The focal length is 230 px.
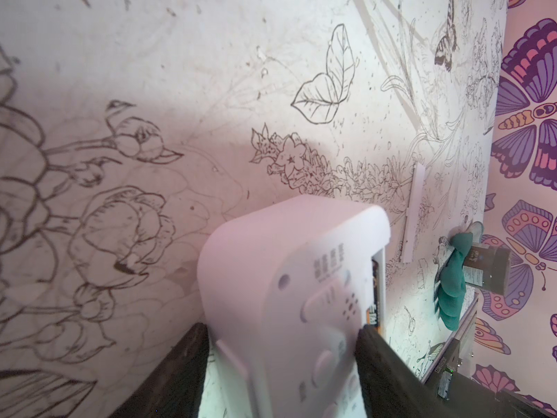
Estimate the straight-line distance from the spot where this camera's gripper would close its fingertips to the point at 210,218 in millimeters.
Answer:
55

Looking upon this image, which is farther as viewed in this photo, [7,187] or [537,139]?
[537,139]

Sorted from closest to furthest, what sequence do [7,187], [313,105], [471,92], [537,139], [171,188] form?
[7,187], [171,188], [313,105], [471,92], [537,139]

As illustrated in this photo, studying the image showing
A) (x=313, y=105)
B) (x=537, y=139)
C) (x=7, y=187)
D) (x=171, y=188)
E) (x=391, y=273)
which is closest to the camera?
(x=7, y=187)

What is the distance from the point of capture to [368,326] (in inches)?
3.59

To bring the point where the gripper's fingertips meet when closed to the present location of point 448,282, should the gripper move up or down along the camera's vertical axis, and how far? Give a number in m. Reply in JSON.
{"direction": "down", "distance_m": 0.047}

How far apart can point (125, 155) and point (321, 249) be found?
7.0cm

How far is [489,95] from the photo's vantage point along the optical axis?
1.430 ft

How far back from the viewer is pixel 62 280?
0.234ft

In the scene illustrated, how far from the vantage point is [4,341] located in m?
0.07

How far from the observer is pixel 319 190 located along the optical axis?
143mm

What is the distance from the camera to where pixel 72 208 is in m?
0.07

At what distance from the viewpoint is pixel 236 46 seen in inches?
3.88

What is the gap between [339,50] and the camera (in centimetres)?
14.1

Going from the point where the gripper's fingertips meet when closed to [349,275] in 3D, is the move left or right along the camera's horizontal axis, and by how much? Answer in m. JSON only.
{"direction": "right", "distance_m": 0.025}

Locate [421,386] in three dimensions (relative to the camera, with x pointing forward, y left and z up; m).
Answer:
(0.064, -0.039, -0.045)

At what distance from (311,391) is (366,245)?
0.05 metres

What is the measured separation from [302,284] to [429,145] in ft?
0.84

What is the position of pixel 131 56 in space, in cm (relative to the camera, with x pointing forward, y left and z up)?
(7.6, 4.8, 4.6)

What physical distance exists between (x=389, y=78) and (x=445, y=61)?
0.14 m

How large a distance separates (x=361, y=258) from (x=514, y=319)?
0.69 meters

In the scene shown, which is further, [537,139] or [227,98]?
[537,139]

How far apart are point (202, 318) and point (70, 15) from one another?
105mm

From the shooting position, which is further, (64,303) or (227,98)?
(227,98)

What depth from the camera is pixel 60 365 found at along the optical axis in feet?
0.24

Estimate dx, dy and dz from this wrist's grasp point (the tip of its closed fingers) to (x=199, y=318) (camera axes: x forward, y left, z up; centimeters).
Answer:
(0.5, 3.5, 0.6)

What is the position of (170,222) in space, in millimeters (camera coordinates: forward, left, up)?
(89, 41, -5)
